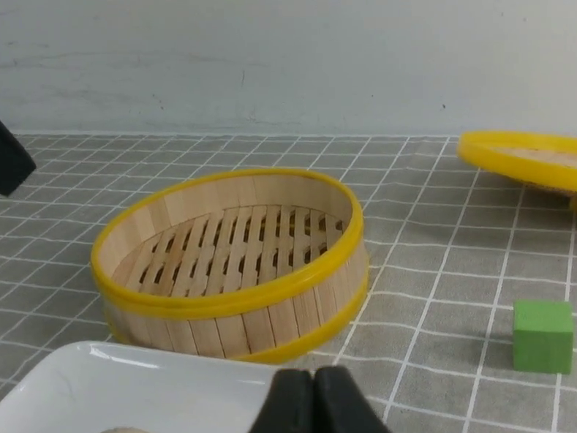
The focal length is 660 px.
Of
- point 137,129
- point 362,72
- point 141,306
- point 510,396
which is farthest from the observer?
point 137,129

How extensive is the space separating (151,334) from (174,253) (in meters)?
0.123

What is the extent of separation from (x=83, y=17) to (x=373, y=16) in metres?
0.406

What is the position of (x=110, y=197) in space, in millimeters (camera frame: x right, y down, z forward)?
(-208, -22, 772)

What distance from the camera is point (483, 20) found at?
737mm

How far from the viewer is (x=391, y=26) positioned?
776 millimetres

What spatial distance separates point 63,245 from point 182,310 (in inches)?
11.26

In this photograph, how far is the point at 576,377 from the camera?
0.420 m

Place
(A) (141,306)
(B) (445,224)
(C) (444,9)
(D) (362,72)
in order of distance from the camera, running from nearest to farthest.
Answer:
(A) (141,306), (B) (445,224), (C) (444,9), (D) (362,72)

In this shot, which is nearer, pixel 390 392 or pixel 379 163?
pixel 390 392

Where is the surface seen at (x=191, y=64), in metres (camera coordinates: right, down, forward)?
(-0.130, -0.202, 0.894)

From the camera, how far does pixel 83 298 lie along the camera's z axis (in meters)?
0.578

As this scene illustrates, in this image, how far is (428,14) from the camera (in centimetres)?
75.5

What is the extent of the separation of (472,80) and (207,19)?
0.338 metres

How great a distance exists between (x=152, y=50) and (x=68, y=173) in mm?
203

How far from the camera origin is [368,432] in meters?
0.089

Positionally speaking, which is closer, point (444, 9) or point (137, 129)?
point (444, 9)

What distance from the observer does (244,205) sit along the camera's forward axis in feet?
2.074

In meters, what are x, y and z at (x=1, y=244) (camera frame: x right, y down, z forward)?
(-0.299, 0.030, 0.692)

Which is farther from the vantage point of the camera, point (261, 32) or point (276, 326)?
point (261, 32)

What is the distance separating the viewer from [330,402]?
98 millimetres

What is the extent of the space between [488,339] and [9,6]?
820 millimetres

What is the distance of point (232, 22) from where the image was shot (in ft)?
2.771
